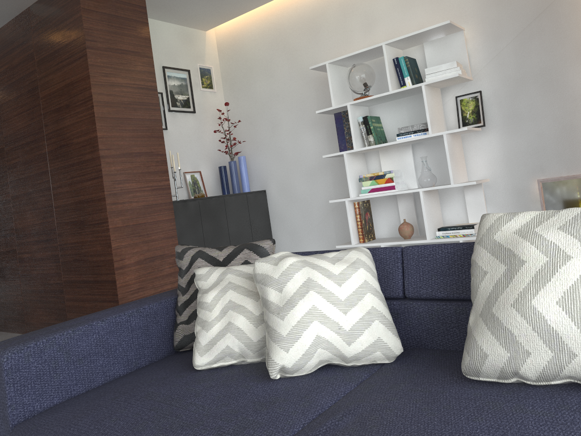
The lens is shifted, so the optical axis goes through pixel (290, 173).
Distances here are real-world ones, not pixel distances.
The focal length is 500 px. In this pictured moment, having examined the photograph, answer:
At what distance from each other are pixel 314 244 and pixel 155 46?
2.25m

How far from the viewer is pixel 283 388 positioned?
1358mm

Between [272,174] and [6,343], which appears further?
[272,174]

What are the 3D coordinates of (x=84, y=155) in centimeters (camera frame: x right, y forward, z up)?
(-143, 348, 12)

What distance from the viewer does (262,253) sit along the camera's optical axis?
192cm

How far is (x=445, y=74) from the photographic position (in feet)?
11.1

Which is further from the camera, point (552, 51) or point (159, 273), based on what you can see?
point (159, 273)

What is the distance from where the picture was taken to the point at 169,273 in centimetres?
368

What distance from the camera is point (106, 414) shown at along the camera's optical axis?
1329 mm

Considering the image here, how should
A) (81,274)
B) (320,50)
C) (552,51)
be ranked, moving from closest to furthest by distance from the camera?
(552,51) < (81,274) < (320,50)

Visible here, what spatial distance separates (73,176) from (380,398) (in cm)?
302

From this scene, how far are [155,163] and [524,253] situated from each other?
2967 mm

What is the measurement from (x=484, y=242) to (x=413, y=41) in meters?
2.58

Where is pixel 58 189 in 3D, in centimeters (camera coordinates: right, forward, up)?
(-173, 373, -12)

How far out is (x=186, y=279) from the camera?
6.32ft

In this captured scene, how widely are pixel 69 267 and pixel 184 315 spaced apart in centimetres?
221

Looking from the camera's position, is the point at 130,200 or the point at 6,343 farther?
the point at 130,200

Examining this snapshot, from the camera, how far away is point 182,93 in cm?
460

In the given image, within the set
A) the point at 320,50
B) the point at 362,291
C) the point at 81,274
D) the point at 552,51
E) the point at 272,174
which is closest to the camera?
the point at 362,291

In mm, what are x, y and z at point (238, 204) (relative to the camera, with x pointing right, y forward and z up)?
(-460, 4394, -270)

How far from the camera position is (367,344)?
1.43 m

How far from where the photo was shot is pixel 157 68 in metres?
4.41

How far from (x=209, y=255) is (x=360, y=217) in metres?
2.10
